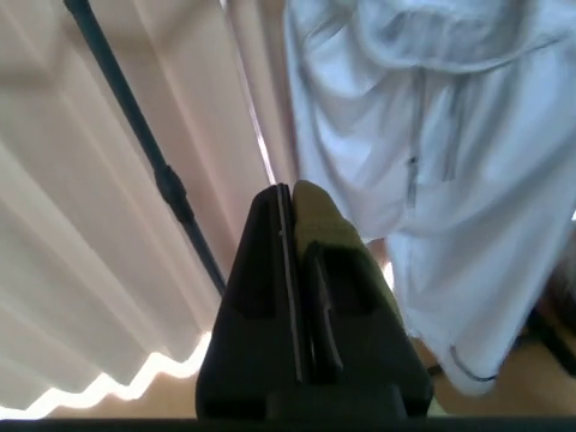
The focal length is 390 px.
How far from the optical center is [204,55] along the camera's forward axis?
51.7 cm

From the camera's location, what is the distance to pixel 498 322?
60.8 centimetres

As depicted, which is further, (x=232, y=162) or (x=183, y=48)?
(x=232, y=162)

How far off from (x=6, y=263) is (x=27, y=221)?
0.124 metres

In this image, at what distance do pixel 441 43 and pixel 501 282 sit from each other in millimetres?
329

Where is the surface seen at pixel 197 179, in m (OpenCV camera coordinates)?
(-0.164, -0.066, 0.688)

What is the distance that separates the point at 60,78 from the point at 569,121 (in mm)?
554

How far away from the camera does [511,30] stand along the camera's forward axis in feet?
1.056

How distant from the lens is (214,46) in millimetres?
508

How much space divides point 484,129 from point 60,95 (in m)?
0.515

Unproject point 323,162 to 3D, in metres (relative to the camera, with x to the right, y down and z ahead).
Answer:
(0.054, -0.084, 0.614)

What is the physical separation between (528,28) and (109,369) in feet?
3.715

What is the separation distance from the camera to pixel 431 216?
1.753 ft

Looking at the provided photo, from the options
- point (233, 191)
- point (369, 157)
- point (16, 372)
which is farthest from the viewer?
point (16, 372)

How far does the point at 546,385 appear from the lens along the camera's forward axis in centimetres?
101.1

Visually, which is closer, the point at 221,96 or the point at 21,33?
the point at 21,33

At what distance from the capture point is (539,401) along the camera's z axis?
99.3 centimetres

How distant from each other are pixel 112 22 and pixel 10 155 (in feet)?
0.822

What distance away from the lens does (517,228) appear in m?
0.443

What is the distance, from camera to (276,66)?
0.541 metres

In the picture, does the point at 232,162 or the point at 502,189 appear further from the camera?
the point at 232,162

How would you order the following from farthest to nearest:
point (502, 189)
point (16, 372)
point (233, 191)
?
point (16, 372), point (233, 191), point (502, 189)

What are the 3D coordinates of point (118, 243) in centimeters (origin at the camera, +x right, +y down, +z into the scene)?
(-32.7, 5.1, 72.4)
